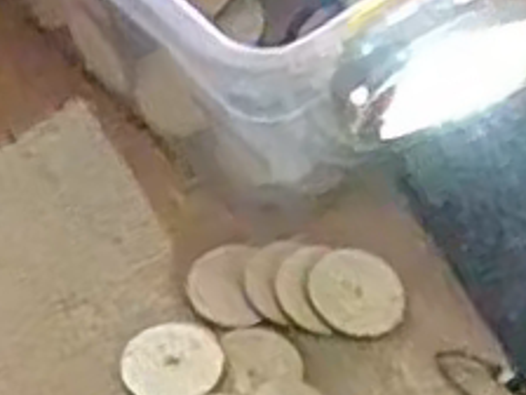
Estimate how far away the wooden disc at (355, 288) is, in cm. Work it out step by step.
Edges: (306, 294), (406, 294)
Actual size ≈ 4.4 cm
Size in pixels = 406 − 306 = 100 px
Focal length ≈ 1370 px
Depth = focal length × actual size ÷ size in pixels = 1370 × 4.4 ÷ 100 = 60.3 cm
